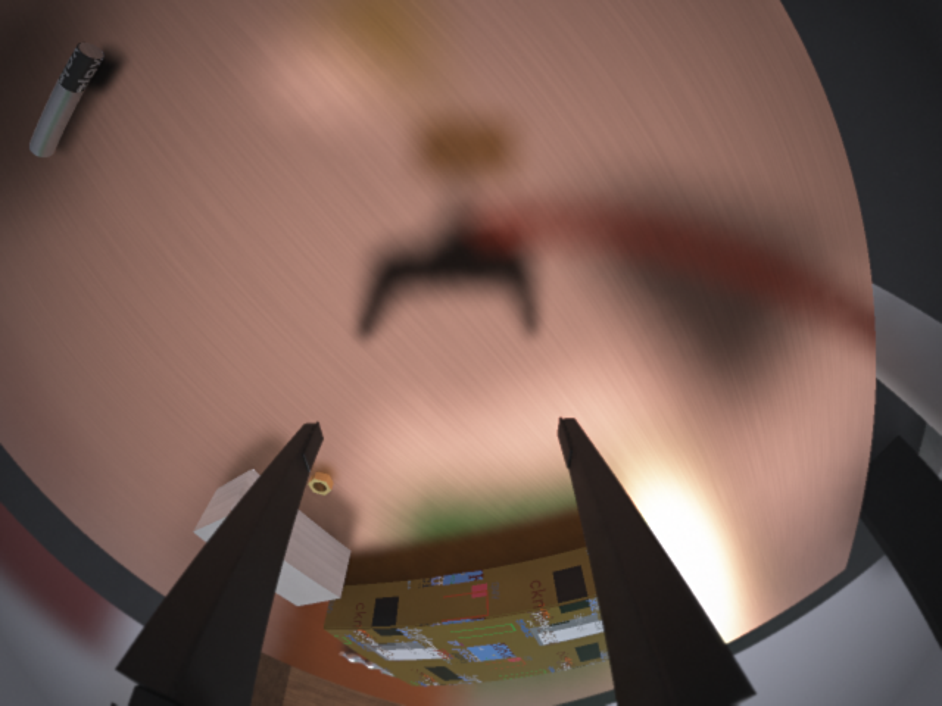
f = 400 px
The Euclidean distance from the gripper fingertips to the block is 0.12 metres.
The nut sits 0.09 metres from the gripper's fingertips.
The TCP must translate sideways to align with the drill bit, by 0.09 metres left.
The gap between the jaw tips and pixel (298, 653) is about 0.38 metres.
